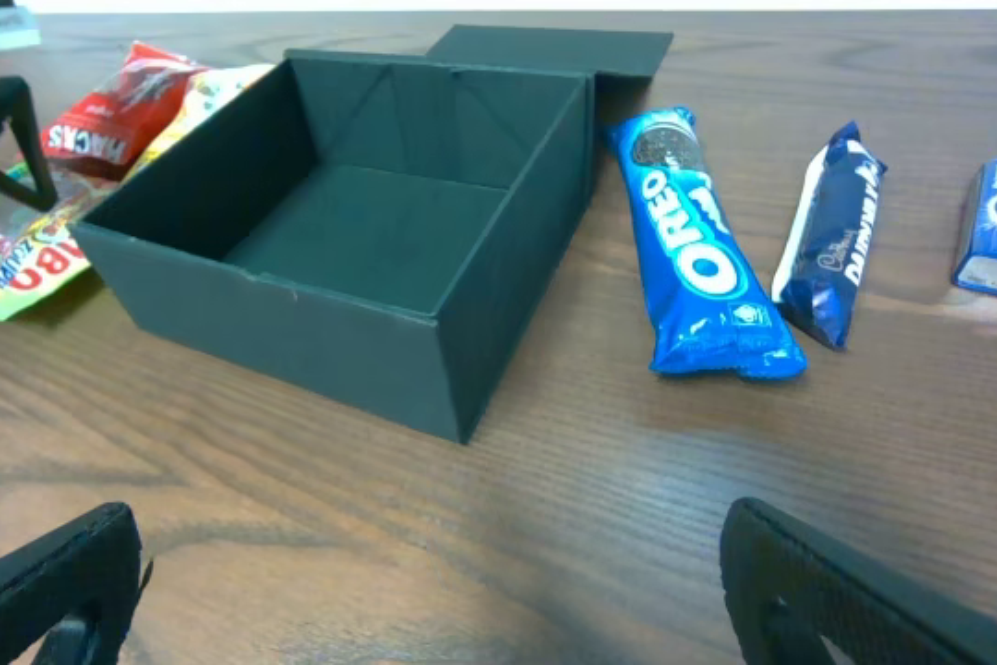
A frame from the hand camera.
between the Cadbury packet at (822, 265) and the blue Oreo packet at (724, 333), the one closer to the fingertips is the blue Oreo packet.
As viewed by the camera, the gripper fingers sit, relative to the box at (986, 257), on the left.
